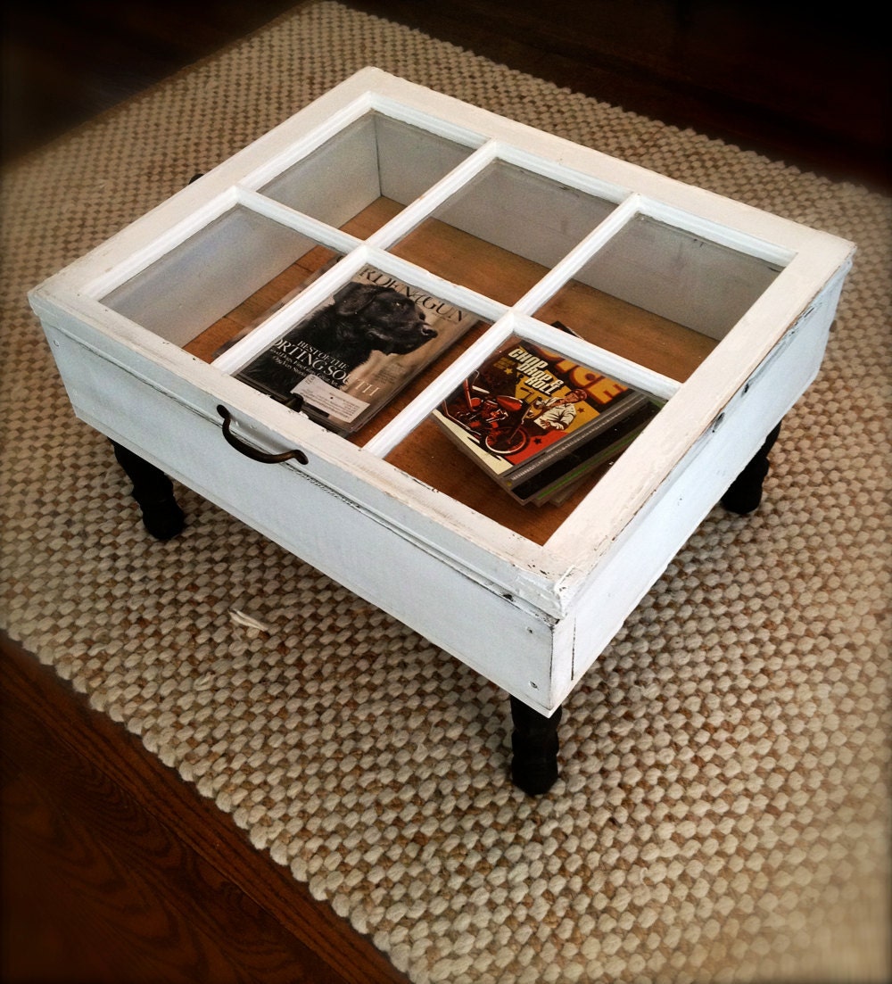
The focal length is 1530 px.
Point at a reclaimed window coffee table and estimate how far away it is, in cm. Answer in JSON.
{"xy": [490, 263], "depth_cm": 217.9}
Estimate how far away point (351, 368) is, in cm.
207.4
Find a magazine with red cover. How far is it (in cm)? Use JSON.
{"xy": [540, 418], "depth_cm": 201.0}
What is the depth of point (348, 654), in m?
2.38
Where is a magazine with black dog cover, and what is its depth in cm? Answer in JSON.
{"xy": [358, 351], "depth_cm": 209.9}
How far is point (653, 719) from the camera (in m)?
2.29
